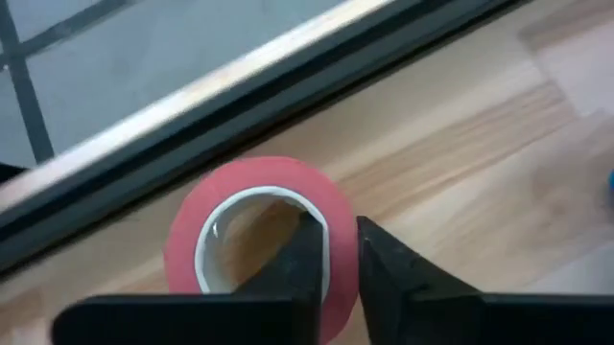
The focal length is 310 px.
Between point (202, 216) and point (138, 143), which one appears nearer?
point (202, 216)

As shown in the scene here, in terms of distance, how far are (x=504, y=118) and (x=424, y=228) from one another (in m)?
0.063

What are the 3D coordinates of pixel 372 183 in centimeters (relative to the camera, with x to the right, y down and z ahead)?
(2.8, 0.3, 13.7)

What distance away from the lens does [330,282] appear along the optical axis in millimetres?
92

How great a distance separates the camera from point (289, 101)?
14.4 cm

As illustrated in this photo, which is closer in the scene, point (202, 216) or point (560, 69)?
point (202, 216)

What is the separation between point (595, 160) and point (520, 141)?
0.028 meters

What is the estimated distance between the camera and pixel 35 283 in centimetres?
15.1

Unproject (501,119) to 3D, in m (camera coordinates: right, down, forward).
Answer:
(0.086, -0.025, 0.138)

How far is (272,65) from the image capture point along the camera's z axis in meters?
0.145

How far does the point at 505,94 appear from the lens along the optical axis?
0.142 m

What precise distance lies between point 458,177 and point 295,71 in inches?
3.40

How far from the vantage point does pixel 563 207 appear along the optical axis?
0.400 ft

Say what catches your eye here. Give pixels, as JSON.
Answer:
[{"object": "pink-red tape roll", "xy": [251, 197]}]

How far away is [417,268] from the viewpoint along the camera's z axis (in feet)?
0.224

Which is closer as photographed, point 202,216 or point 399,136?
point 202,216

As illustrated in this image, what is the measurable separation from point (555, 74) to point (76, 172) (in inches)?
9.02

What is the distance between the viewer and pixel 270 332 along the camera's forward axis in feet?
0.120
